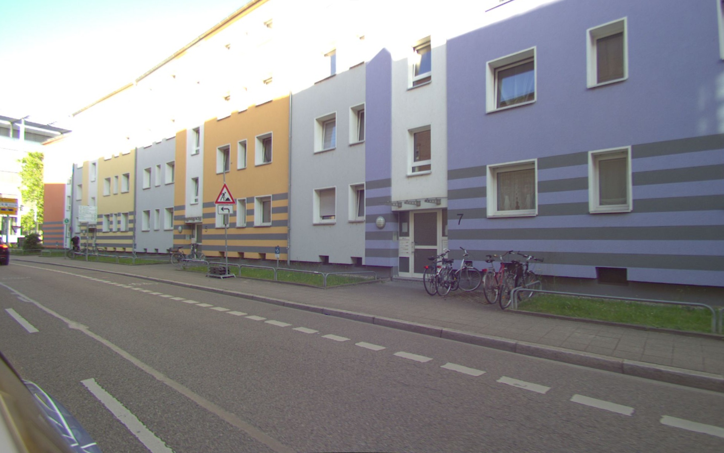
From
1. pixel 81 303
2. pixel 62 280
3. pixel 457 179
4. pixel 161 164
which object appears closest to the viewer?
pixel 81 303

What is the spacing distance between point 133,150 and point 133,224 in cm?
516

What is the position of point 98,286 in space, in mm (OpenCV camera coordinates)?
(-8366, 1934, 12226)

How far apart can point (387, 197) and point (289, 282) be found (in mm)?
4119

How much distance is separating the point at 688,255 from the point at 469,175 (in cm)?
491

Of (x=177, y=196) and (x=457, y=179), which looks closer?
(x=457, y=179)

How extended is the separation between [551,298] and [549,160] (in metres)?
3.17

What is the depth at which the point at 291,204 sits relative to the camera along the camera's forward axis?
15.7 metres

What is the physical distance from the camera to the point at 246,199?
17854mm

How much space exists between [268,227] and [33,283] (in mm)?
8308

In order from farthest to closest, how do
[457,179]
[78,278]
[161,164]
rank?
[161,164] > [78,278] > [457,179]

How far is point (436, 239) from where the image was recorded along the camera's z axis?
1153 cm

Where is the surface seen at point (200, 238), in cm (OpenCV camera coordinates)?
(-892, 71, 2143)

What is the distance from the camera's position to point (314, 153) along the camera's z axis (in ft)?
48.5

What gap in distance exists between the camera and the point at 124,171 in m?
27.4

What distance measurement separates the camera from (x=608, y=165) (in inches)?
337

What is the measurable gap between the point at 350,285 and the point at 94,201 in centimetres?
2977

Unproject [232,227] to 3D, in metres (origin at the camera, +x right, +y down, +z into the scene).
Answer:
(-6.13, 0.10, 18.59)

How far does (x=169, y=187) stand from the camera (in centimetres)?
2302

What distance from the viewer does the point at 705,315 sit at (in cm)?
620

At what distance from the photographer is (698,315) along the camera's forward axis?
6416 mm

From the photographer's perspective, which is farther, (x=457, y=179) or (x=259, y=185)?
(x=259, y=185)

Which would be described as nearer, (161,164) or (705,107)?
(705,107)
